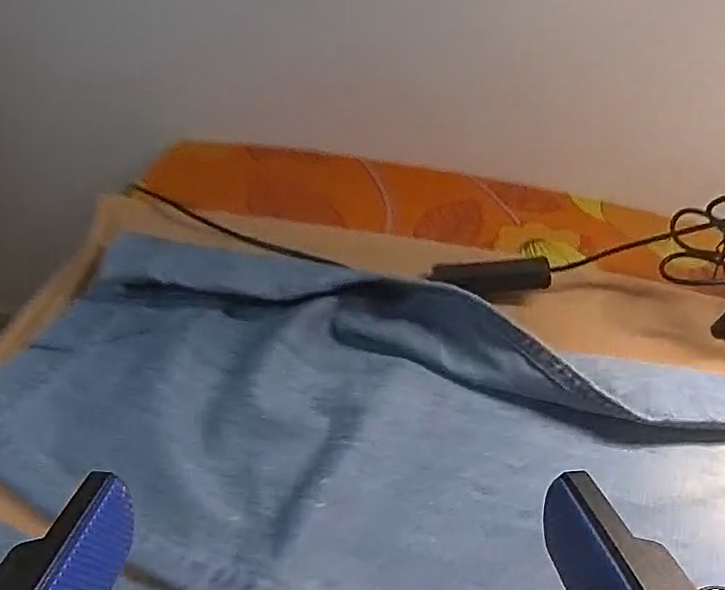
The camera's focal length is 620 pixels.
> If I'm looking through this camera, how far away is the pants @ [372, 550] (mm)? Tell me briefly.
The pants @ [372, 550] is at a depth of 236 millimetres.
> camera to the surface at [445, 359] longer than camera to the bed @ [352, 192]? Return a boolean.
False
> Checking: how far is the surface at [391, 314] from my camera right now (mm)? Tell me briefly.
The depth of the surface at [391, 314] is 316 millimetres.
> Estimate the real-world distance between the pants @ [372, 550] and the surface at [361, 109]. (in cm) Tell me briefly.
Measured in 3D, the distance from the pants @ [372, 550] to the surface at [361, 109] is 29.9 centimetres.
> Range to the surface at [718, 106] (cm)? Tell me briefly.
From the lens, the surface at [718, 106] is about 34.9 centimetres away.
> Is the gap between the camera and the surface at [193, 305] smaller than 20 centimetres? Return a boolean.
False
